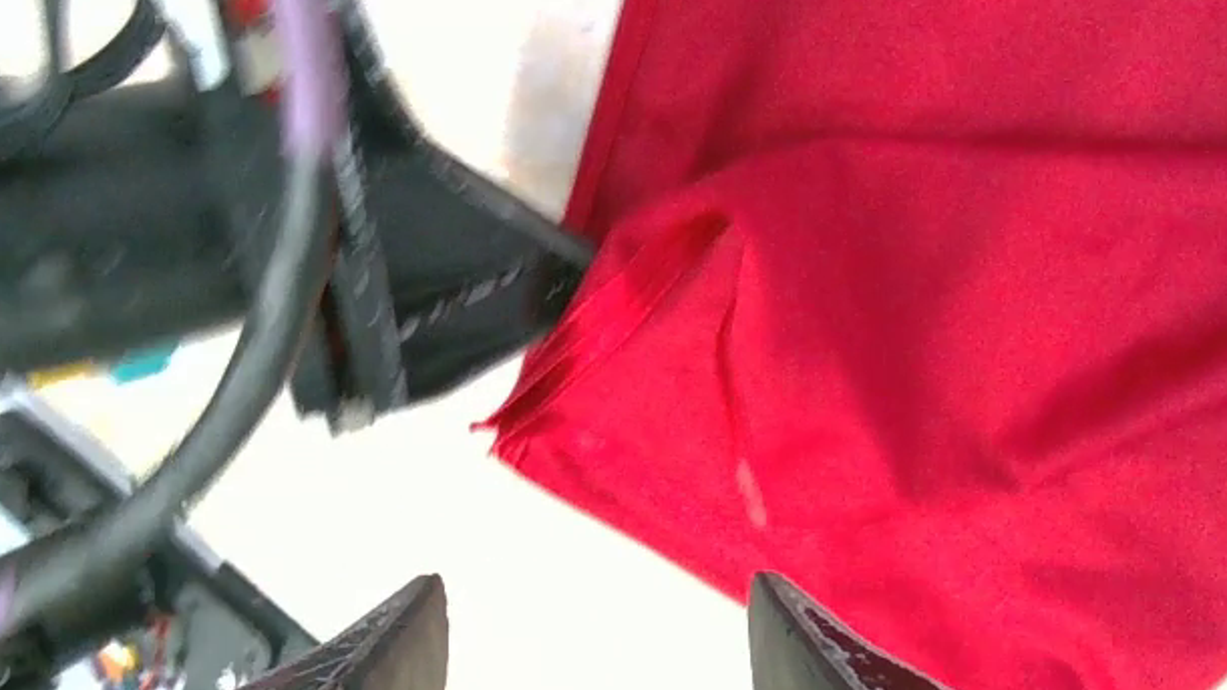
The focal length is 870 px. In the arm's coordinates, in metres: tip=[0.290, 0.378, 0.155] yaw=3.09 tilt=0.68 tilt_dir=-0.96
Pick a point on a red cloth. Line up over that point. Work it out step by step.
Red cloth: at (1002, 359)
Going straight down, the gripper lands at: (786, 413)
Gap right in the image: about 0.054 m
Gap up in the image: about 0.019 m
Image right, in the arm's axes = (cos(yaw), sin(yaw)) = (cos(3.09), sin(3.09)) = (-0.999, 0.052)
Image up, in the arm's axes = (-sin(yaw), cos(yaw)) = (-0.052, -0.999)
Move = gap right * image right + gap up * image up = 0.054 * (-0.999, 0.052) + 0.019 * (-0.052, -0.999) = (-0.055, -0.016) m
Target = tip + move = (0.290, 0.378) + (-0.055, -0.016) = (0.235, 0.362) m
Distance to move = sqrt((-0.055)^2 + (-0.016)^2) = 0.057 m
Already lined up (within 0.02 m)? 0.057 >= 0.02, so no
